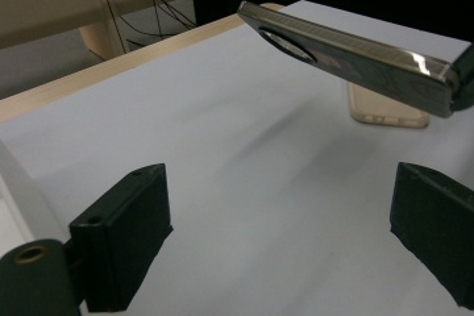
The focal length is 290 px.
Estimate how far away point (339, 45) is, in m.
0.17
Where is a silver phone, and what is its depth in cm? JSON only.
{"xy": [408, 75], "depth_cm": 15.7}
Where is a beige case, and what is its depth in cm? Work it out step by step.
Position in the image: (377, 109)
Edge pixels: (348, 99), (418, 127)
Apparent size = sqrt((418 - 348)**2 + (127 - 99)**2) = 75 px
Actual size ~ 8.0 cm
Depth = focal length * actual size / apparent size = 290 * 8.0 / 75 = 30.9 cm
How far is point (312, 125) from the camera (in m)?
0.31
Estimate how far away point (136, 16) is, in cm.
218.2
